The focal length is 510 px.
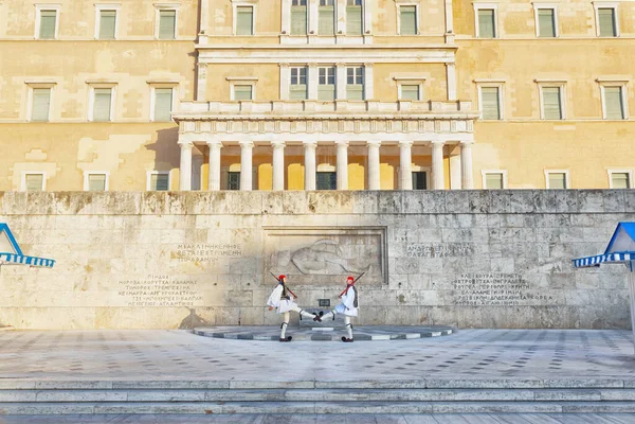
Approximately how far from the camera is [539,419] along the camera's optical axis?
6.65 m

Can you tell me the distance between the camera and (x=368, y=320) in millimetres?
16516

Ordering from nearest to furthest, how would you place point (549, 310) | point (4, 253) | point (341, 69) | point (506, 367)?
point (506, 367) < point (4, 253) < point (549, 310) < point (341, 69)

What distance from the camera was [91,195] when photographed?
17.4 meters

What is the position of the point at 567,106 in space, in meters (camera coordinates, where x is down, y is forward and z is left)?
(-7.85, 38.19, -18.65)

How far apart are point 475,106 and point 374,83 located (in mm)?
7860

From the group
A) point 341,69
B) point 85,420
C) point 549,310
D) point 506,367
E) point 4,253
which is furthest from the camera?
point 341,69

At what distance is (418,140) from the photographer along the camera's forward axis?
3366cm

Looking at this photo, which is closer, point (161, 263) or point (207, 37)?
point (161, 263)

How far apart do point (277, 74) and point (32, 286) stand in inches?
1000

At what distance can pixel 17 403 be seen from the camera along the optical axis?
7227 mm

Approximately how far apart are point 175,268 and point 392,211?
7.48 m

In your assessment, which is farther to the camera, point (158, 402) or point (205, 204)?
point (205, 204)

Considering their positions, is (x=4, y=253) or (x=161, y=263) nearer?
(x=4, y=253)

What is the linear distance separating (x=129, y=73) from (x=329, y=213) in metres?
27.7

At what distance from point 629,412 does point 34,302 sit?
16.6m

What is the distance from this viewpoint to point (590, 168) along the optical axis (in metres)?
37.5

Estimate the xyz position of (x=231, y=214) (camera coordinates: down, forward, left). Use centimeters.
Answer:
(9, 1727, 291)

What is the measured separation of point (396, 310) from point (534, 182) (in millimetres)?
25318

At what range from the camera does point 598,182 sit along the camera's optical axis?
3719cm

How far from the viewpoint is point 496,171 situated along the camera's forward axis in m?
37.5

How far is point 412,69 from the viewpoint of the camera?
37.9 metres

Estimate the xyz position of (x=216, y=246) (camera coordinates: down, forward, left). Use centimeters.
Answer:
(115, 1711, 337)
